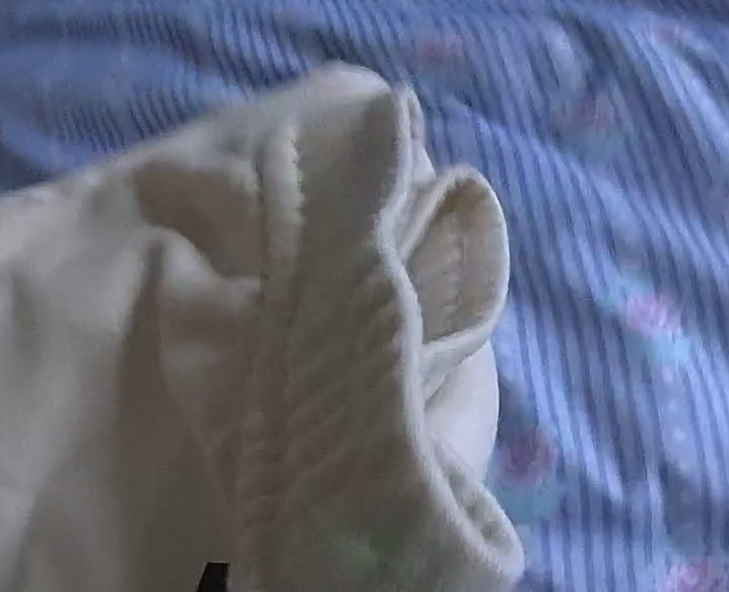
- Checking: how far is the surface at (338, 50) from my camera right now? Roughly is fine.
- 23 cm
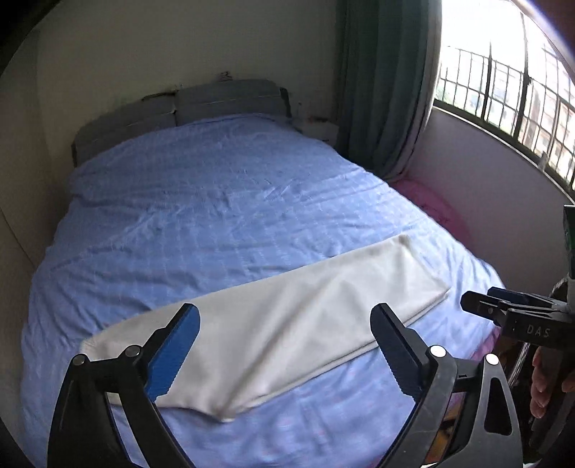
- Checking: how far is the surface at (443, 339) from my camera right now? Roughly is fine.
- 39 cm
